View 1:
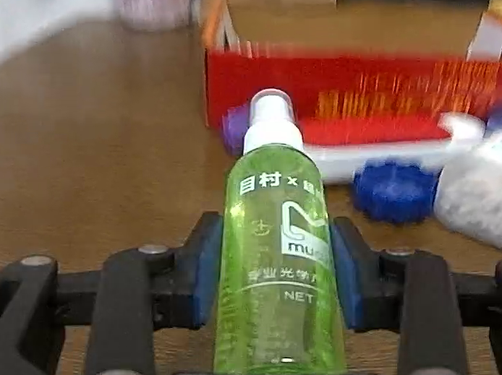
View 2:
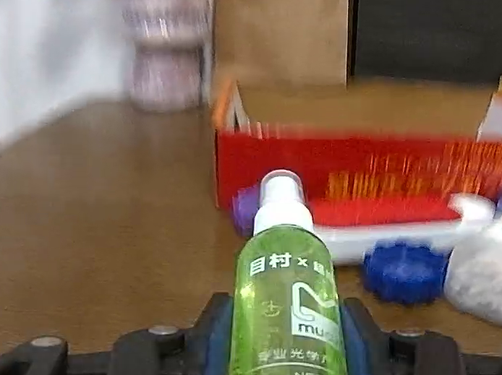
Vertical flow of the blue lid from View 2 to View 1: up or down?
up
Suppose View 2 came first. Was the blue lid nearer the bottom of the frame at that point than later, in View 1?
yes
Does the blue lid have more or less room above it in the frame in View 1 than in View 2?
less
